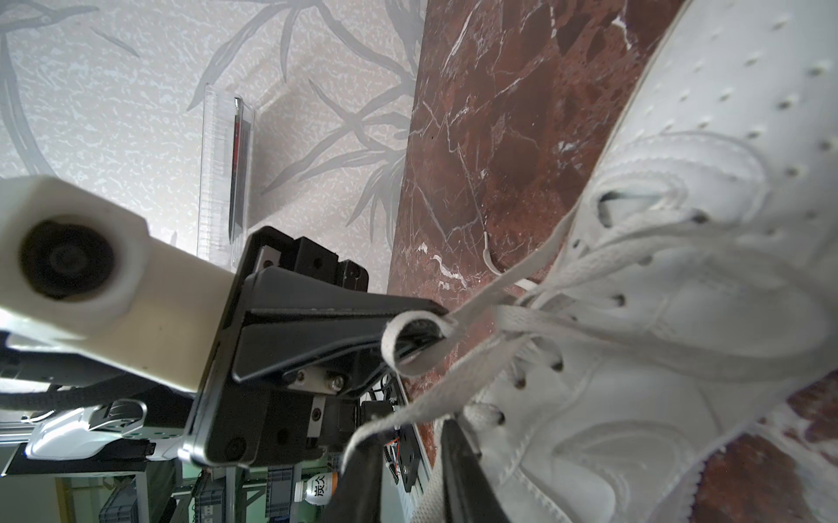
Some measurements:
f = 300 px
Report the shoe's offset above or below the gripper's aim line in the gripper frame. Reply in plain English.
Nudge it 3.8 cm up.

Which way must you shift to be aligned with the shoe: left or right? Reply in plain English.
Right, no doubt.

